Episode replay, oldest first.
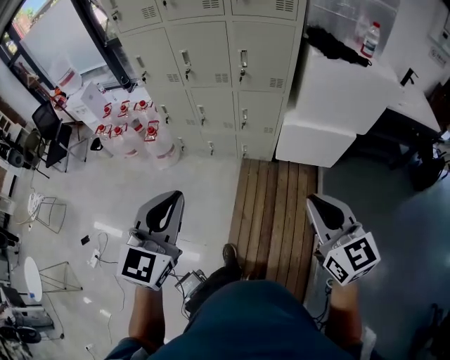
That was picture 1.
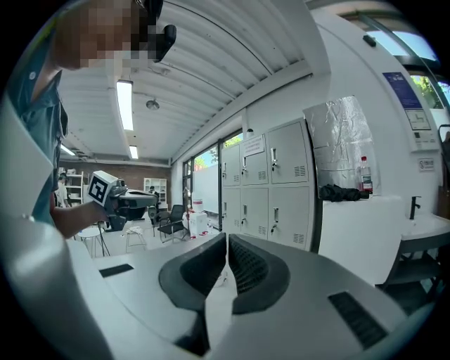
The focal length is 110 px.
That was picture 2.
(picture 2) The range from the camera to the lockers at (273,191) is 0.783 m.
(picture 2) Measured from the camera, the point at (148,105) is 1.165 m away.
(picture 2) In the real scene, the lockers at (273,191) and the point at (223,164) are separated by 0.683 m, point to point.
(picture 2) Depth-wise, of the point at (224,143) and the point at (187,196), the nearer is the point at (224,143).
